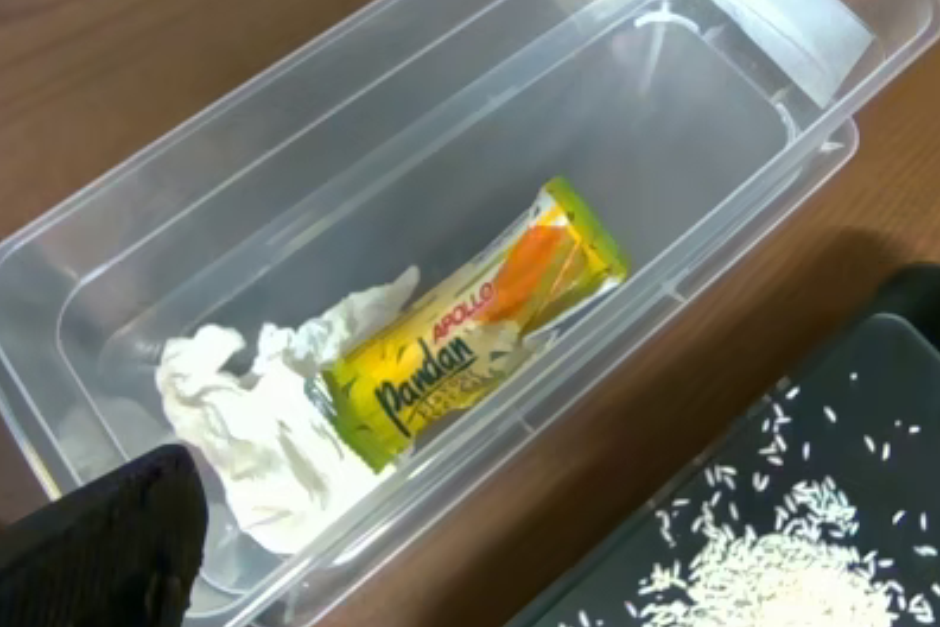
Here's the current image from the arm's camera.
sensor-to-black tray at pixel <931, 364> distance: 0.33 metres
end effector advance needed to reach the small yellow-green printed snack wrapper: 0.18 metres
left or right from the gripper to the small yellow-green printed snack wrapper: Left
